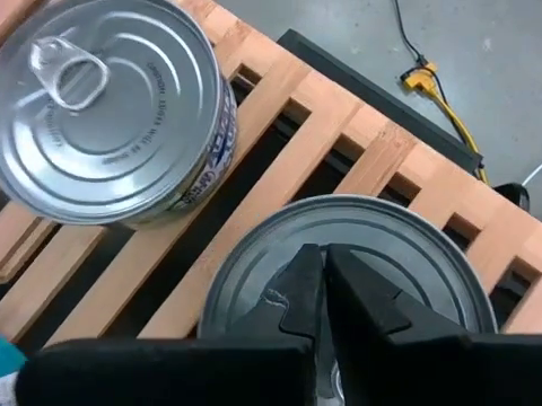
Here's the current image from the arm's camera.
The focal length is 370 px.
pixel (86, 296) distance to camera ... 151 millimetres
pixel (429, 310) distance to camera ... 65 millimetres
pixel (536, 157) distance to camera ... 1073 millimetres
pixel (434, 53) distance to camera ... 1181 millimetres
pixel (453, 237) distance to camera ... 145 millimetres
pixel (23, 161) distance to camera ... 130 millimetres
